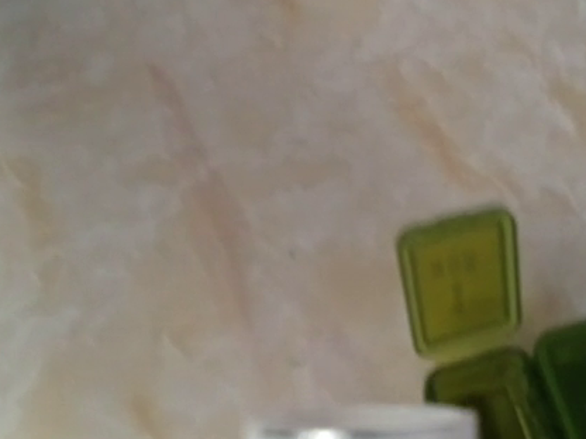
What's the distance from my viewpoint to the spot at (42,376) in centimeters? 22.0
What's the distance from my viewpoint to the spot at (80,176) in centimeters? 26.3
What's the distance from my viewpoint to the spot at (200,179) in centimeters? 25.3
What's the distance from my viewpoint to the spot at (572,252) in centimeters? 21.3
